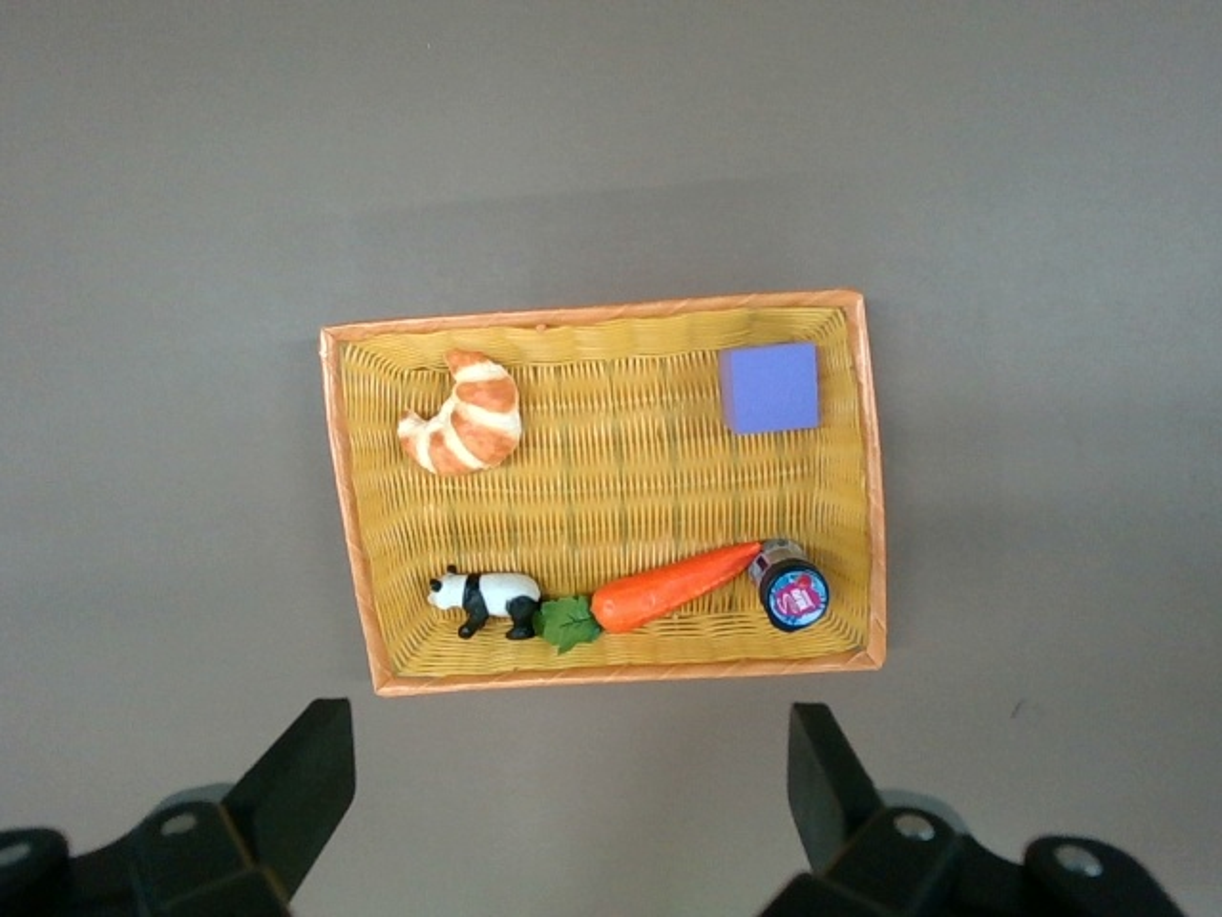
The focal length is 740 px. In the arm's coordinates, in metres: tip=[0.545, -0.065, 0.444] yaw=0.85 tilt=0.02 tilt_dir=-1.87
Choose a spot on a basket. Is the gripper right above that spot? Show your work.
Basket: pixel (631, 478)
Going straight down, the gripper lands at: (617, 489)
Error right in the picture ≈ 0.011 m
Error up in the picture ≈ 0.008 m
Picture right, in the arm's axes = (cos(yaw), sin(yaw)) = (cos(0.85), sin(0.85)) = (0.660, 0.751)
Picture up, in the arm's axes = (-sin(yaw), cos(yaw)) = (-0.751, 0.660)
Move = error right × picture right + error up × picture up = 0.011 × (0.660, 0.751) + 0.008 × (-0.751, 0.660) = (0.001, 0.014) m
New position = tip + move = (0.545, -0.065) + (0.001, 0.014) = (0.546, -0.051) m
Length of the move = √(0.001² + 0.014²) = 0.014 m
Lined up (within 0.02 m)? 0.014 < 0.02, so yes
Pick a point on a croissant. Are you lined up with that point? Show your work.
Croissant: pixel (472, 434)
Going straight down, the gripper lands at: (617, 489)
Error right in the picture ≈ -0.106 m
Error up in the picture ≈ 0.049 m
Picture right, in the arm's axes = (cos(yaw), sin(yaw)) = (cos(0.85), sin(0.85)) = (0.660, 0.751)
Picture up, in the arm's axes = (-sin(yaw), cos(yaw)) = (-0.751, 0.660)
Move = error right × picture right + error up × picture up = -0.106 × (0.660, 0.751) + 0.049 × (-0.751, 0.660) = (-0.107, -0.047) m
New position = tip + move = (0.545, -0.065) + (-0.107, -0.047) = (0.438, -0.112) m
Length of the move = √((-0.107)² + (-0.047)²) = 0.117 m
Lined up (within 0.02 m)? 0.117 ≥ 0.02, so no
